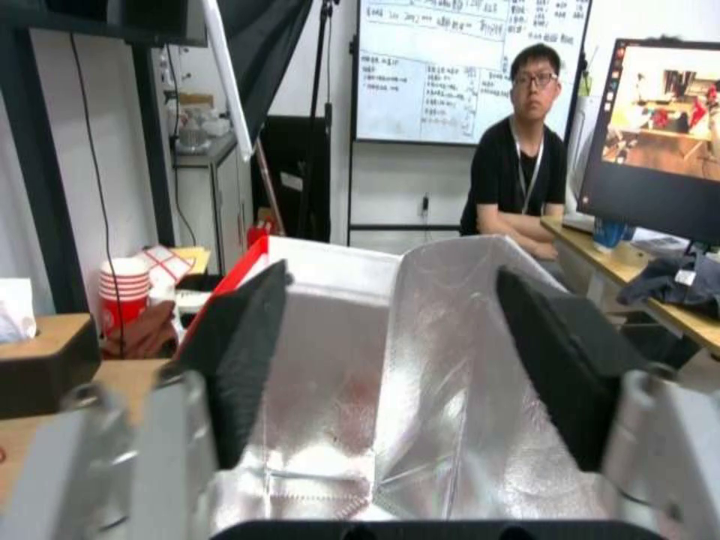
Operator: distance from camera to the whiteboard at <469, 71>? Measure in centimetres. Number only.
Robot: 231.0
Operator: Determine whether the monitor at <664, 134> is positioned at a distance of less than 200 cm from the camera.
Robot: yep
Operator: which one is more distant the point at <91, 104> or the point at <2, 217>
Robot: point at <91, 104>
